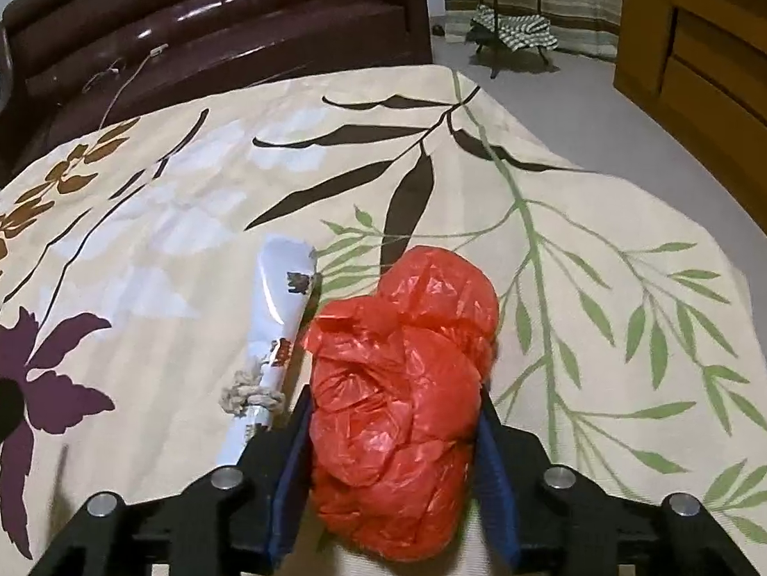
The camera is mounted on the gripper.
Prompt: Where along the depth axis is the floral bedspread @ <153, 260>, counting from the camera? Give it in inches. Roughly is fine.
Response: About 8 in

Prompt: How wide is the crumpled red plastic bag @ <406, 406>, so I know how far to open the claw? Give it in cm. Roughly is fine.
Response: About 4 cm

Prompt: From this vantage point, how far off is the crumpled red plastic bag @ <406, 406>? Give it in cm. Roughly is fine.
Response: About 9 cm

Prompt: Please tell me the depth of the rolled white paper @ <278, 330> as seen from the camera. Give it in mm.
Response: About 137 mm

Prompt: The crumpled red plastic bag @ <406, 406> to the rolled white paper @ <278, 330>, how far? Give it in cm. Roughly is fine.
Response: About 6 cm

